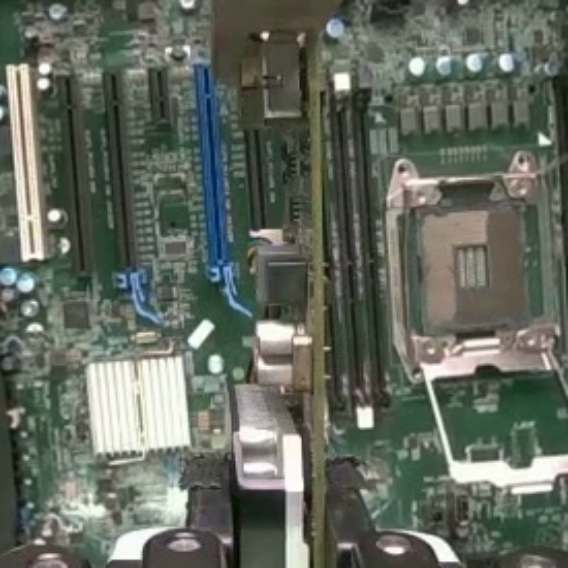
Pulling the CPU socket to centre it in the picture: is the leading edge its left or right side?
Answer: Left
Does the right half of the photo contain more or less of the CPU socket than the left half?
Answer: More
